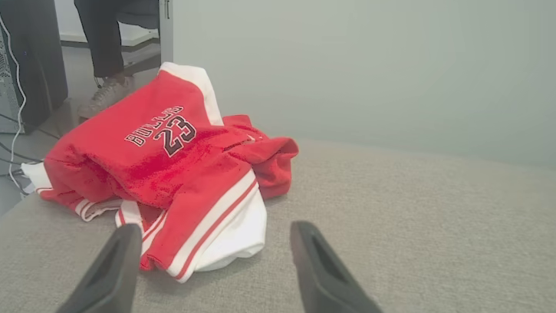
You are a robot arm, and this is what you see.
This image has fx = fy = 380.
The distance from the camera to the point at <181, 26> is 0.823 meters.
The distance between the lens and the point at <291, 86> is 0.848 meters.
Compared with the point at <21, 217>, the point at <449, 119> is farther from the lens by 0.519 meters.
The distance from the camera to the point at <386, 237> comes out to 0.331 meters.
The distance of the point at <386, 237> from the point at <366, 44> is about 0.553 meters.
